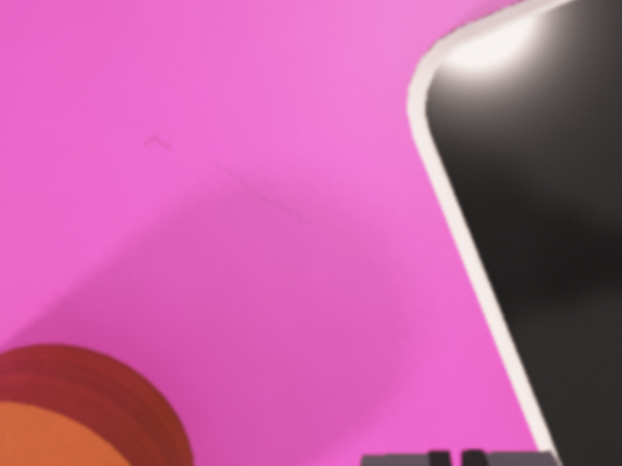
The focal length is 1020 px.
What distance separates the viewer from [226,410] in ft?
0.483

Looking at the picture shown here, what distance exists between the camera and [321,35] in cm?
13.5

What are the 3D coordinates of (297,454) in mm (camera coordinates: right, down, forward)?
(-2, 32, 148)

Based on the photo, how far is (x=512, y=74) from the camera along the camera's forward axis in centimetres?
12.6

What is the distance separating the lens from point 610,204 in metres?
0.128

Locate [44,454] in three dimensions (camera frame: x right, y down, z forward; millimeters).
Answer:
(-33, 27, 127)

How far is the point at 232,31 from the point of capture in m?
0.135

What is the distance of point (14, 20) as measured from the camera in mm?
137

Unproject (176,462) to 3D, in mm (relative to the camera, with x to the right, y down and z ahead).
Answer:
(-19, 32, 140)

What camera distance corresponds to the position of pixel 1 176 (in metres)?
0.142

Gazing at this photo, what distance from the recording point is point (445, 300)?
14.1 centimetres

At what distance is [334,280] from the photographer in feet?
0.465
